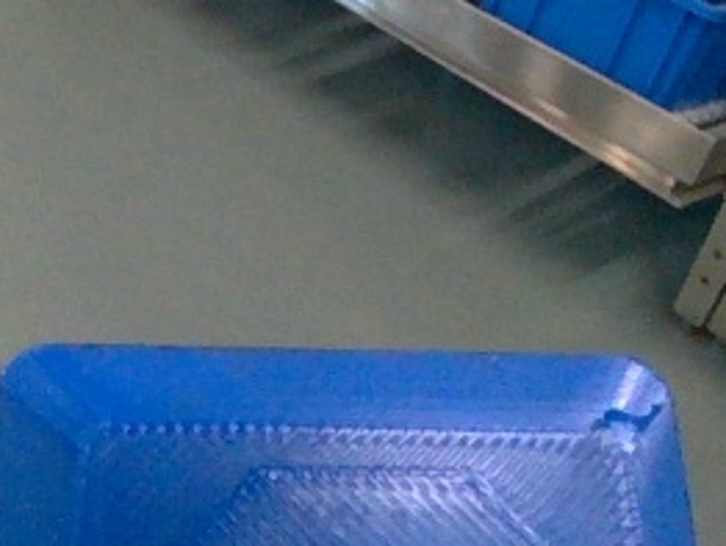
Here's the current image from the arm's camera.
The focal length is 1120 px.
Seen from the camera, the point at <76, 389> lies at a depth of seven centimetres.
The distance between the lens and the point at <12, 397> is seven centimetres.
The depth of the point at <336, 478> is seven centimetres.
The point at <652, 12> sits one hundred fifty-three centimetres from the camera.
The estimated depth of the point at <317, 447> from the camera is seven centimetres.
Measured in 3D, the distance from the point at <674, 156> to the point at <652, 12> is nineteen centimetres.
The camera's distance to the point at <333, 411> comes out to seven centimetres.
